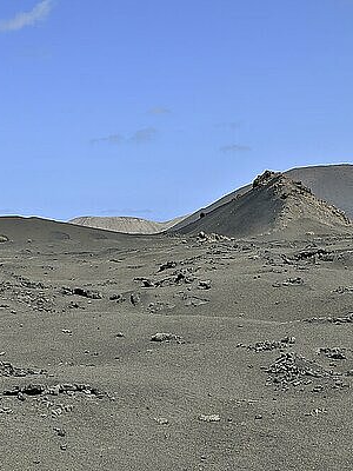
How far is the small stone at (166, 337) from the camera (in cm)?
903.1
